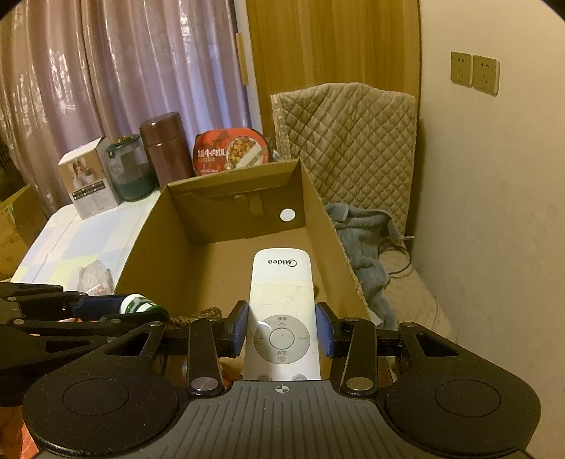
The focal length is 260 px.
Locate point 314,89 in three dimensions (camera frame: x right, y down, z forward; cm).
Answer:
(8.4, -39.1, 58.1)

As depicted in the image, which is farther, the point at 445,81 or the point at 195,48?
the point at 195,48

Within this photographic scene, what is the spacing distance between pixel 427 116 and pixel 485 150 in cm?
25.2

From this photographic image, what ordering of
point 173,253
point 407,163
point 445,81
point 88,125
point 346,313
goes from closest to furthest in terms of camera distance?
point 346,313 < point 173,253 < point 445,81 < point 407,163 < point 88,125

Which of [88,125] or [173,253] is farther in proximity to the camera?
[88,125]

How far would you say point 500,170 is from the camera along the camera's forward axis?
17.14 inches

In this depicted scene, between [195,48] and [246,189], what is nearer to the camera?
[246,189]

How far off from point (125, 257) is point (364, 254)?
2.108 feet

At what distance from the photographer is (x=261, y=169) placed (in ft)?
1.23

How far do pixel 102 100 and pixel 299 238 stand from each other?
4.700 feet

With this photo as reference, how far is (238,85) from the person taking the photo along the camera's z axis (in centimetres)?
123.0

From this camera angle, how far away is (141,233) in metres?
0.28

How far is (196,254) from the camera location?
43.2 centimetres

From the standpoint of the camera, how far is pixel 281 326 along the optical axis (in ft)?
0.43

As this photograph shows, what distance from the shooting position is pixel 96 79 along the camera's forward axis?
0.97 m

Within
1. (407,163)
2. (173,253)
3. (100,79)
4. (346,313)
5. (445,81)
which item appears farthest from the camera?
(100,79)

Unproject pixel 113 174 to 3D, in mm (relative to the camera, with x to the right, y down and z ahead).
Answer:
(-436, -184, 571)

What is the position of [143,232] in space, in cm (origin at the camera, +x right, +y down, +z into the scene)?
(-16.5, -1.5, 28.8)

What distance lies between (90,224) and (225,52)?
1.13 metres

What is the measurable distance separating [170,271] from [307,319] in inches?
10.60

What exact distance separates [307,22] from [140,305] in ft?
2.31

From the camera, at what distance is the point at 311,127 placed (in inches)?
24.67

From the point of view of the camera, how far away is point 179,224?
40.5 cm
